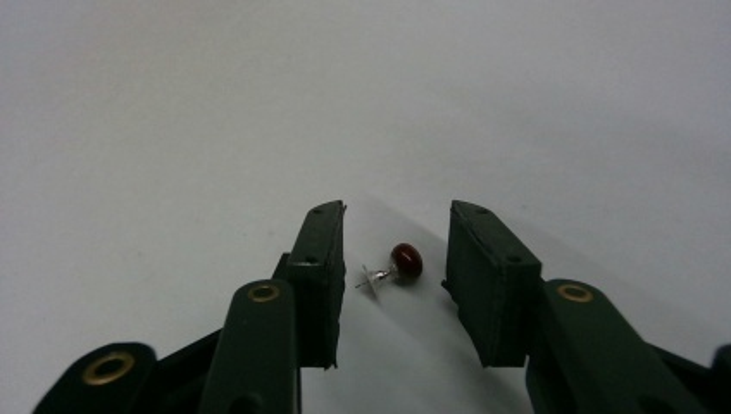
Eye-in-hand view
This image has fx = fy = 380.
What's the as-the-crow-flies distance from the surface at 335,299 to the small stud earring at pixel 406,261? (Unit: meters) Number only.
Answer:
0.038
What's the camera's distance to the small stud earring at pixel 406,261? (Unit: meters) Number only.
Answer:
0.112
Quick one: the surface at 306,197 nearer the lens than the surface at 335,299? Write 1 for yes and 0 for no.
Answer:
0
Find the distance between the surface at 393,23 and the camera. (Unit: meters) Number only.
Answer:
0.174
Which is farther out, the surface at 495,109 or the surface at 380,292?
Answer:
surface at 495,109
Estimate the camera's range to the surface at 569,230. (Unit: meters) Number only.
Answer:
0.119
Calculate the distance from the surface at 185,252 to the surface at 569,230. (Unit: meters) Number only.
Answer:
0.130
